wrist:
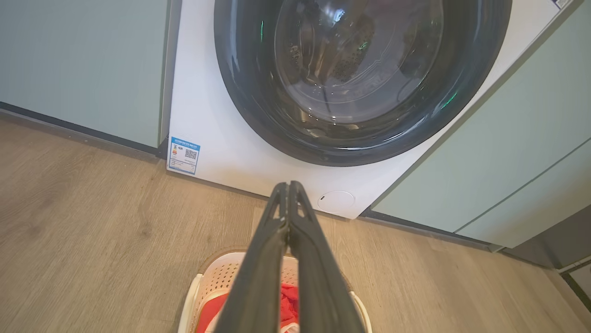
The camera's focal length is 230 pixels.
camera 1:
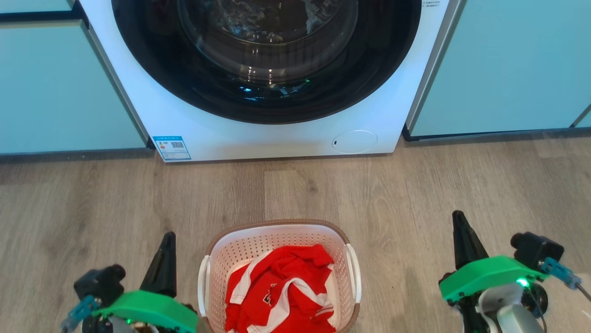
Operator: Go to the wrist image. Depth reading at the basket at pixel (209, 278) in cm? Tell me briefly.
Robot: Somewhere near 39.3 cm.
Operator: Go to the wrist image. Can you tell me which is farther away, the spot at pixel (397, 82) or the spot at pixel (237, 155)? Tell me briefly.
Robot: Farther: the spot at pixel (237, 155)
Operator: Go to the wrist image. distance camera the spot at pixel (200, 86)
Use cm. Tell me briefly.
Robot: Close to 44.9 cm.
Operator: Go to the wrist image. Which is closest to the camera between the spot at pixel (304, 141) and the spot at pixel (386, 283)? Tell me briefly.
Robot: The spot at pixel (304, 141) is in front.
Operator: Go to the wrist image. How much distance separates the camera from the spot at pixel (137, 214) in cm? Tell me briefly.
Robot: Close to 52.2 cm.
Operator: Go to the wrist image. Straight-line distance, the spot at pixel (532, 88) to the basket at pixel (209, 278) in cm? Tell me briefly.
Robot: 79.4 cm or so.
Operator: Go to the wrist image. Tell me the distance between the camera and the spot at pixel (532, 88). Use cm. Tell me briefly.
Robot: Approximately 49.3 cm.
